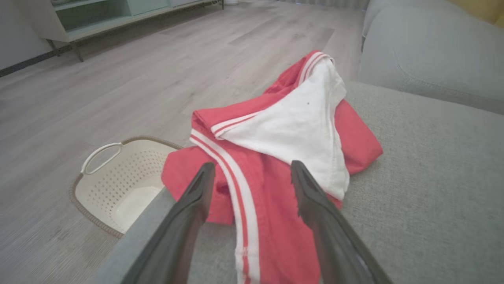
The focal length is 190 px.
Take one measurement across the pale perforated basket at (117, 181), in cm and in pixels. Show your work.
True size ~ 24.2 cm
Endpoints: (89, 218), (152, 137)
Apparent size = sqrt((152 - 89)**2 + (218 - 137)**2) = 103 px
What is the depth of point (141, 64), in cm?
125.8
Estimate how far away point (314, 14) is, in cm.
239.4
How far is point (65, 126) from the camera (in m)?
0.808
